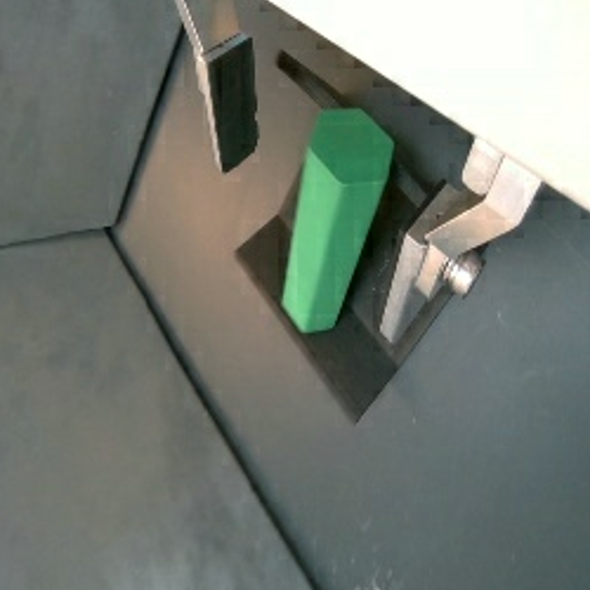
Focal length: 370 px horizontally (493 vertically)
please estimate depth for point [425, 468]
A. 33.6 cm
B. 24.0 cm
B.
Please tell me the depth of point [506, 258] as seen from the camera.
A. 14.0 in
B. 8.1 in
B.
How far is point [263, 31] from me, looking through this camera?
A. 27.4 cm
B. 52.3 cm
A.
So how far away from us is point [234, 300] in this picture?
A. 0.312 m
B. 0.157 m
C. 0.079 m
A.
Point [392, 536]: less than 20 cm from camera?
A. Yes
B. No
B.
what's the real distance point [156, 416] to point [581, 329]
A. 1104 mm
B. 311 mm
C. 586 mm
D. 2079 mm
B.
